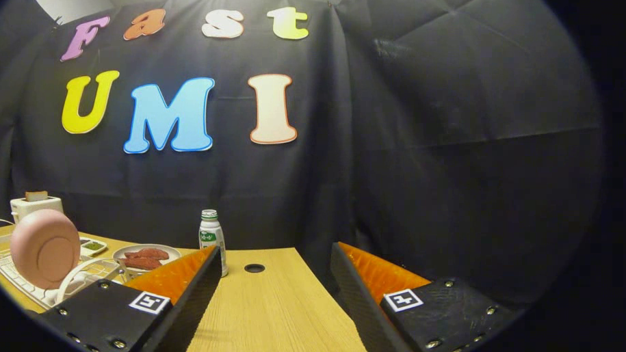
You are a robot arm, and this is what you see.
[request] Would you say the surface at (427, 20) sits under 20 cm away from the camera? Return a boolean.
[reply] False
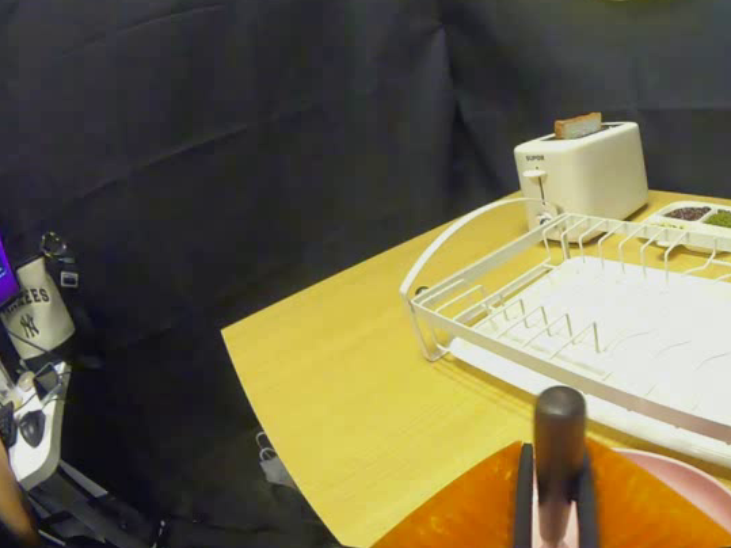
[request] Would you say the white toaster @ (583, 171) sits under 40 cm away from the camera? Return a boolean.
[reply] False
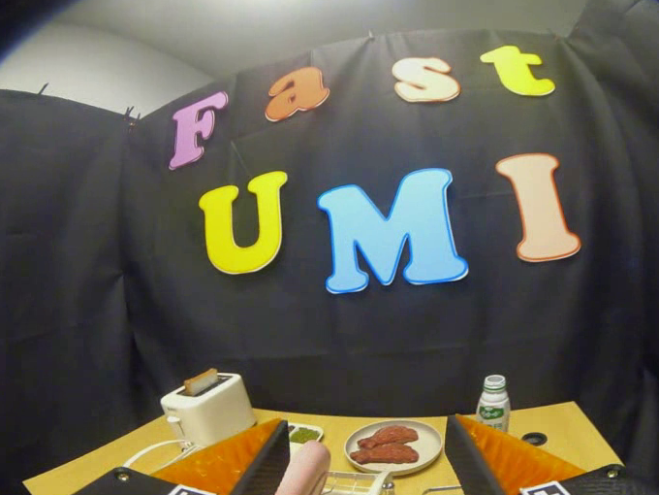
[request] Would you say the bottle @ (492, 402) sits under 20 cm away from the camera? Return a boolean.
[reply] False
